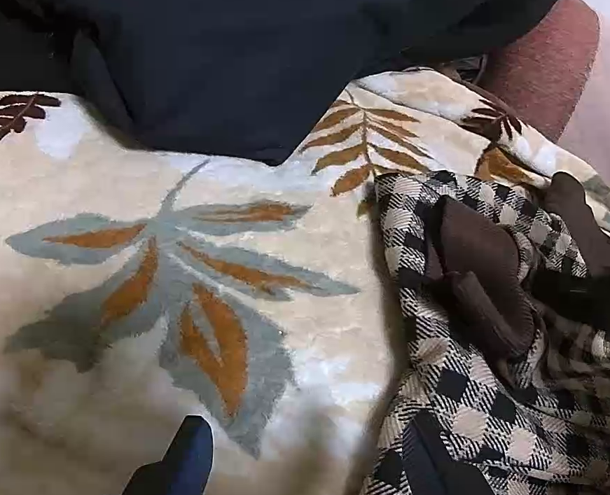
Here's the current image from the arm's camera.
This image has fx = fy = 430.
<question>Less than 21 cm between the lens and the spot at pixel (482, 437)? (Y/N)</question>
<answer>Y.</answer>
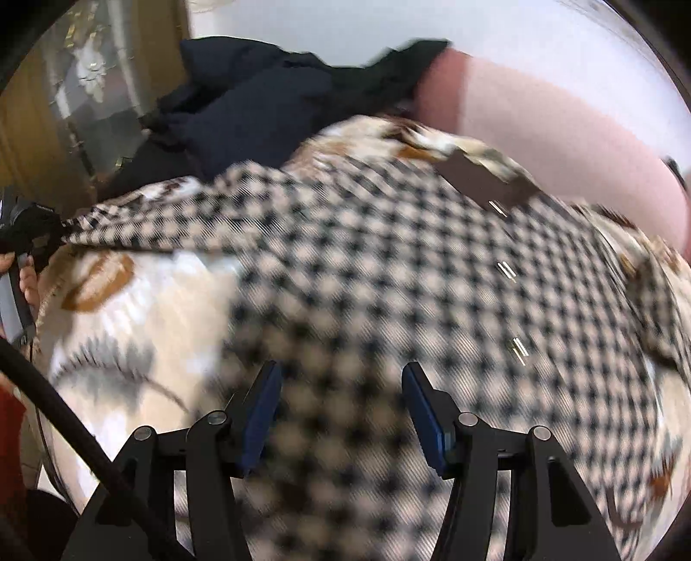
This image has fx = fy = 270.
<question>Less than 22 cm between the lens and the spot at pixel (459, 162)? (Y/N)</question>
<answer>N.</answer>
